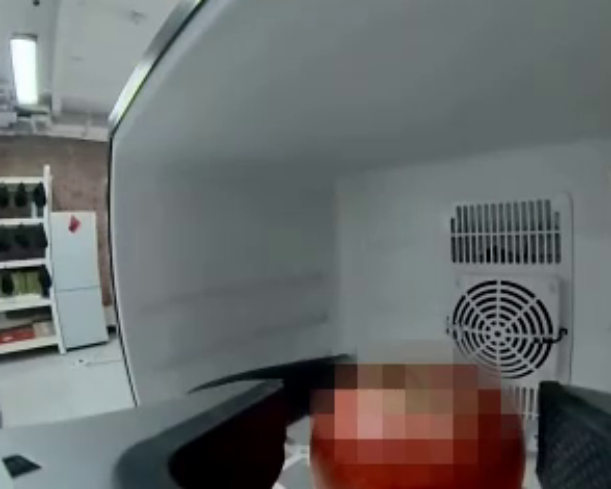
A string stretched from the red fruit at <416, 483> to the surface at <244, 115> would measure 17 cm.
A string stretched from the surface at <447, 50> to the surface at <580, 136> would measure 13 cm.
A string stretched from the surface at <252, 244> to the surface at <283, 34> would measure 20 cm.
